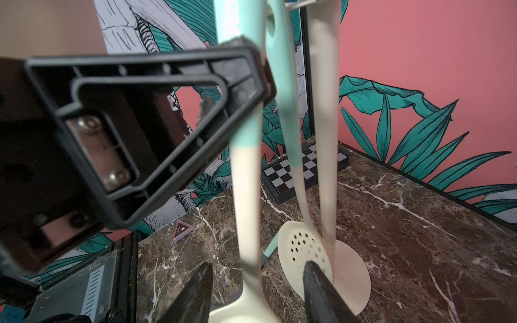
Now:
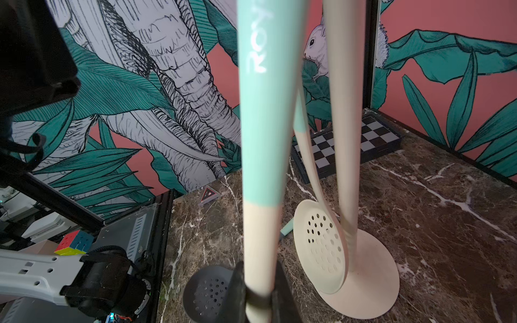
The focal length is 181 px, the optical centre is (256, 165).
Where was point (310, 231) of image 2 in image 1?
[294, 249]
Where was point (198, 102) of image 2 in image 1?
hidden
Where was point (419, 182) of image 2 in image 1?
[367, 191]
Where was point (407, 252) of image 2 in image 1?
[370, 250]
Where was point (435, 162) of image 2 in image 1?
[375, 174]
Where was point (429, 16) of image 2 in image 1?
[353, 67]
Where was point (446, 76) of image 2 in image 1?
[370, 109]
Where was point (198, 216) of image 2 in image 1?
[171, 255]
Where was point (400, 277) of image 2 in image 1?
[370, 273]
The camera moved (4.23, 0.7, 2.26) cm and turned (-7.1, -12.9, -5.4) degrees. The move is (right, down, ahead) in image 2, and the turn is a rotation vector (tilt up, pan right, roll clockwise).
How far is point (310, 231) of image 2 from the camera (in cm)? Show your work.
In image 1: (294, 249)
Lens distortion: small, but non-square pixels can throw off triangulation
Depth by eye ≈ 26.5 cm
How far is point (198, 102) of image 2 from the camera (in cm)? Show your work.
In image 1: hidden, so can't triangulate
Depth by eye ≈ 50.1 cm
